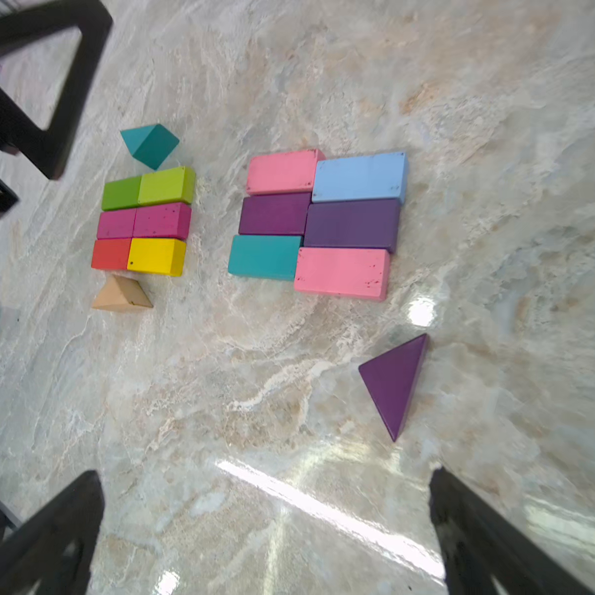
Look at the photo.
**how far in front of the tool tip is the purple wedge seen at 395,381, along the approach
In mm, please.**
about 83 millimetres

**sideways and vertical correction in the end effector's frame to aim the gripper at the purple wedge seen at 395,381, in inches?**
2.6 inches to the right; 1.3 inches down

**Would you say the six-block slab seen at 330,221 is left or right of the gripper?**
right

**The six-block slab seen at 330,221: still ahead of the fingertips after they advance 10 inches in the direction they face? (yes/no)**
no

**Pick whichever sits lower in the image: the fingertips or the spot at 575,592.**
the spot at 575,592

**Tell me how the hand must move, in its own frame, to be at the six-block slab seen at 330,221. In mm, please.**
40 millimetres to the right; 28 millimetres up; 168 millimetres forward

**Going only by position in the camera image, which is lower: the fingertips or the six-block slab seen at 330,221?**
the fingertips

